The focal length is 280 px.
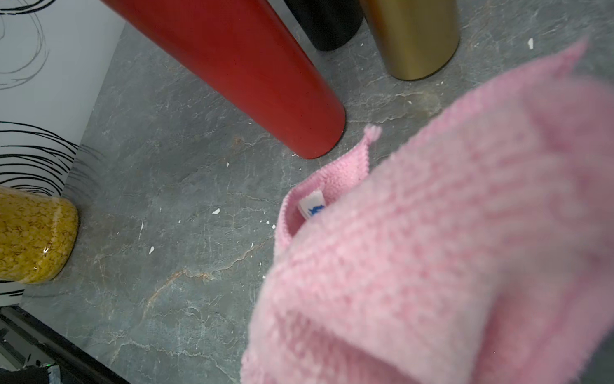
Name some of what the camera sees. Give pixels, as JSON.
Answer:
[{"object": "pink cloth", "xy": [436, 276]}]

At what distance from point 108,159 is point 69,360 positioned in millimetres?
298

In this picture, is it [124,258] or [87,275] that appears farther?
[87,275]

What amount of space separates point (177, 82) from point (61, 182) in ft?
1.33

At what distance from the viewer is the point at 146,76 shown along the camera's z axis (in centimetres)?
53.9

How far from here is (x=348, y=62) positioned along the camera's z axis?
0.28 m

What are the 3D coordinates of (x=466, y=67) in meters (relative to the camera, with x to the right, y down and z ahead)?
(0.128, -0.092, 0.214)

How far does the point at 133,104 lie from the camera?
0.54 m

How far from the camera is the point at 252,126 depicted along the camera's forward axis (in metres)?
0.34

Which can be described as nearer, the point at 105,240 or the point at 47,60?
the point at 105,240

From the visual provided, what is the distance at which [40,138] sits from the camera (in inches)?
24.77

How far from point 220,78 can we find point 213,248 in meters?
0.19

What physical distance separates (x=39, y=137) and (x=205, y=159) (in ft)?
1.65

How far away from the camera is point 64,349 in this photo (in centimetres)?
41.6

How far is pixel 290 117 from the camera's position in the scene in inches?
8.50

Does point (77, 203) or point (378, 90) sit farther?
point (77, 203)

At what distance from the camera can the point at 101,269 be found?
1.402ft

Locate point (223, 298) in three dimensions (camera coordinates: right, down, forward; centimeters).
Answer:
(-8.2, 10.0, 28.3)
